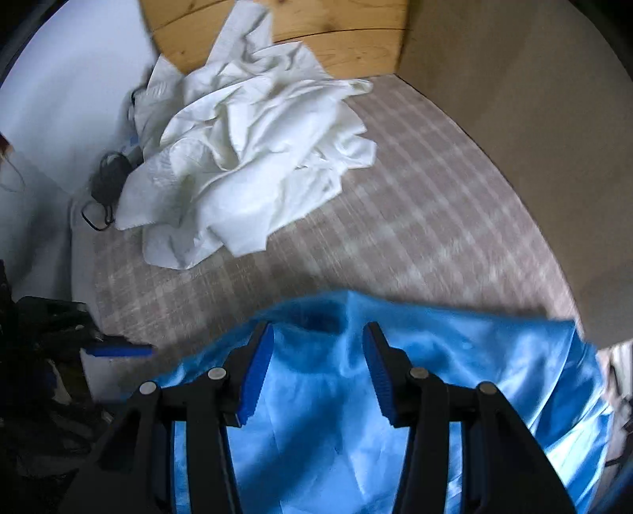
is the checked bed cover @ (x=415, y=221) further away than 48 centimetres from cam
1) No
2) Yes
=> 1) No
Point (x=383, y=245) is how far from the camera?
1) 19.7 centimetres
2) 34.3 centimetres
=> 1) 19.7 centimetres
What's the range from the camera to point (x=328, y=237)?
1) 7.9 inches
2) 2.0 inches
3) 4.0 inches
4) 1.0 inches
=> 1) 7.9 inches
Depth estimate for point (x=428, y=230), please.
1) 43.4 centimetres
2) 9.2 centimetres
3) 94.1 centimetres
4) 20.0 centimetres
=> 4) 20.0 centimetres
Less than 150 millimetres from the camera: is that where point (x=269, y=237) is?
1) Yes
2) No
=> 2) No
